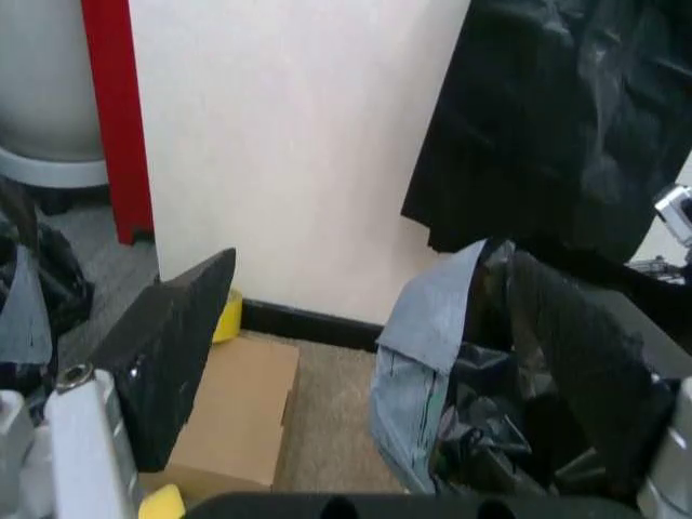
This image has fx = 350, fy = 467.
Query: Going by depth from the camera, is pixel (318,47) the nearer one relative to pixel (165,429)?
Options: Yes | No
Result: No
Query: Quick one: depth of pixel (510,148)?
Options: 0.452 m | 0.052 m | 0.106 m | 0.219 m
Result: 0.452 m
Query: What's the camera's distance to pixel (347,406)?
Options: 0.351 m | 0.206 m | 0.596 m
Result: 0.596 m
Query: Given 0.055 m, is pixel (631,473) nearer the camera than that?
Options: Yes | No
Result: No
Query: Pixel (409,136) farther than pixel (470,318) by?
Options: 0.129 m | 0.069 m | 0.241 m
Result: 0.241 m
